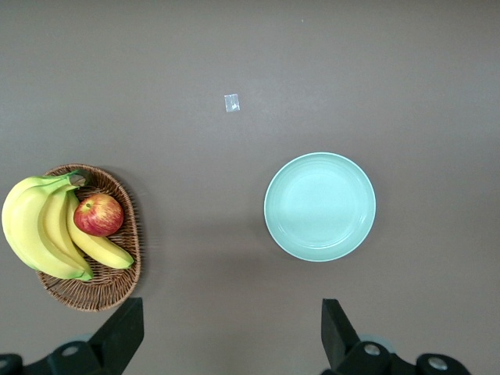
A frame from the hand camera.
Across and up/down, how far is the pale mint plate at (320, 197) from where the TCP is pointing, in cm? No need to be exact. Right 13 centimeters / up 2 centimeters.
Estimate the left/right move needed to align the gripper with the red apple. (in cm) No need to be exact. Left 25 centimeters.
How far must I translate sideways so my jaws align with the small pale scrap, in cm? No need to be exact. Left 3 centimeters.
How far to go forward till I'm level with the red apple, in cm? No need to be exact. Approx. 34 centimeters.
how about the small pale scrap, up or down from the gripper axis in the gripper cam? Up.
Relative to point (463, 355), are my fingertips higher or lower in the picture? Higher.
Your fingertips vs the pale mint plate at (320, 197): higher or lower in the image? Lower.
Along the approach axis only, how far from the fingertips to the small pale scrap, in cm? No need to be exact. Approx. 40 centimeters.
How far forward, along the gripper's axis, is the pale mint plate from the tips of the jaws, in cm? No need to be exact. Approx. 39 centimeters.
